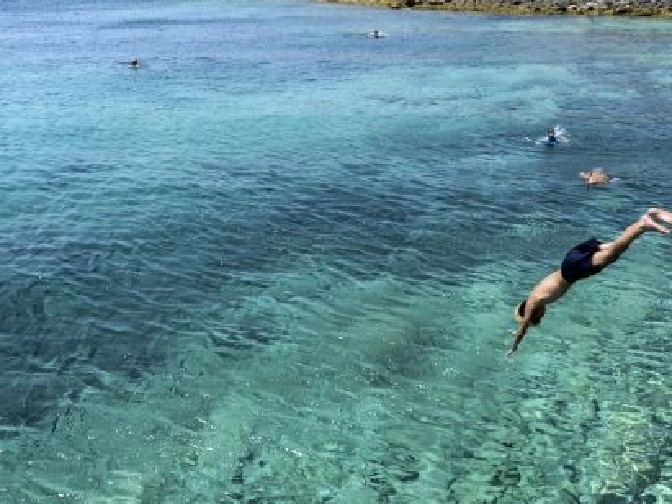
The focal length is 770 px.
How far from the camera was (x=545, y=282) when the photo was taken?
866 centimetres

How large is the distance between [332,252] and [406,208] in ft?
11.9

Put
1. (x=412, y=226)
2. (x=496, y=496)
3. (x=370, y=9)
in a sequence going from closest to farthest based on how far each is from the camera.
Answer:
1. (x=496, y=496)
2. (x=412, y=226)
3. (x=370, y=9)

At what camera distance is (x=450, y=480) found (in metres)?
9.79

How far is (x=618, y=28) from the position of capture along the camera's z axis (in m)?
57.2

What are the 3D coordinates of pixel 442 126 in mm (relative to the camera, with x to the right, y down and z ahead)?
(4052, -4729, 28891)

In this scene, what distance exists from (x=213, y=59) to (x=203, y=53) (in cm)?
322

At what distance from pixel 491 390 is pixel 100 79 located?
32.9 meters

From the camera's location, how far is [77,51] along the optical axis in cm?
4966

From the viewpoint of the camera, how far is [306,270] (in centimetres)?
1595

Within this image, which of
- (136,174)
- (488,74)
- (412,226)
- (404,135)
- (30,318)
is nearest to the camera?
(30,318)

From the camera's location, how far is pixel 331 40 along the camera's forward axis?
53.7 m

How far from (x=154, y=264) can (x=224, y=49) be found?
119 feet

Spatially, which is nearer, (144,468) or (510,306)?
(144,468)

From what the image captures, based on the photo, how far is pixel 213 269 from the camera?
16.2 meters

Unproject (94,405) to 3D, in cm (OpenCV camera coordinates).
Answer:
(-356, 226, 1152)

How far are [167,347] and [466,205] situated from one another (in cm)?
976

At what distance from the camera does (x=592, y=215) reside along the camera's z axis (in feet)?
62.8

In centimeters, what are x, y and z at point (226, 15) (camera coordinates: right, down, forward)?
(-1003, -2187, 7164)

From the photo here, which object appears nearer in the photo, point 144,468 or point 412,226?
point 144,468

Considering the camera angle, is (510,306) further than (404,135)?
No

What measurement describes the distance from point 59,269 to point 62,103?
19409mm

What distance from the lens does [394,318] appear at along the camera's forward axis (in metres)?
13.9
